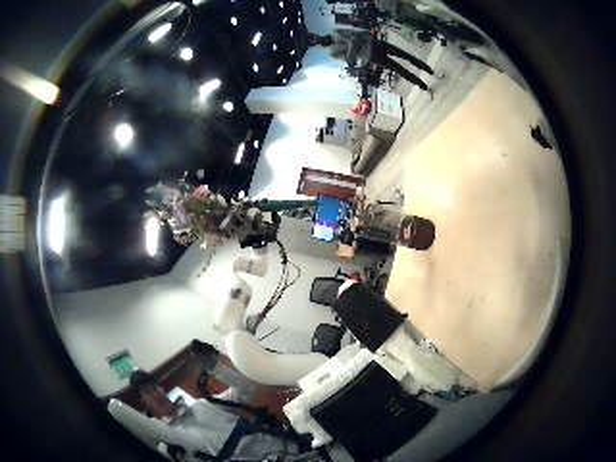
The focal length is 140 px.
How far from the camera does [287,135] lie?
4290mm

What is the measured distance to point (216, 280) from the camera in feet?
6.743

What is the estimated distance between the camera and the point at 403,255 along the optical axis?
57.6cm

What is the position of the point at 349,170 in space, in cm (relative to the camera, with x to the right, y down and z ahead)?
(141.1, -177.9, 422.0)

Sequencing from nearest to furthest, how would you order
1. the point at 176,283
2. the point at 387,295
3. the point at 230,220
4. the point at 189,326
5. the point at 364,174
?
the point at 230,220 → the point at 387,295 → the point at 189,326 → the point at 176,283 → the point at 364,174

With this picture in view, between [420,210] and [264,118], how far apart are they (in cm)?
598.8

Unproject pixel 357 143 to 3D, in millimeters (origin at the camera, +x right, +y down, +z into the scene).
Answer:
(1433, -2272, 3442)

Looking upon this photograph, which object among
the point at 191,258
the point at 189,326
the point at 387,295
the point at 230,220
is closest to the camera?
the point at 230,220

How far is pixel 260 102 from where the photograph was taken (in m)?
3.114

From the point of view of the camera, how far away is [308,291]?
2.225m

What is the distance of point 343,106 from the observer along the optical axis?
8.998ft

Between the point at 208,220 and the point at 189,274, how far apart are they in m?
2.442

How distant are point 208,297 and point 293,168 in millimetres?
3934

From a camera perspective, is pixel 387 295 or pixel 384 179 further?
pixel 384 179

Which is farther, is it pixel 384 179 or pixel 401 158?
pixel 384 179

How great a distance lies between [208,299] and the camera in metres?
1.763

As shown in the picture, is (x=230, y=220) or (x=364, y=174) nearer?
(x=230, y=220)

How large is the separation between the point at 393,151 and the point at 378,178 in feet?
2.628

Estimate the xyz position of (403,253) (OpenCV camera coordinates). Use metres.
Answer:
(0.454, 0.116, 0.578)

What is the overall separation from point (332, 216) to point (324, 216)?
10.6 centimetres

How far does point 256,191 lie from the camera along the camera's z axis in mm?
4287

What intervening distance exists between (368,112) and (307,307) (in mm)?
3799

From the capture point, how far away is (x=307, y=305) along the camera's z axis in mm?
2038
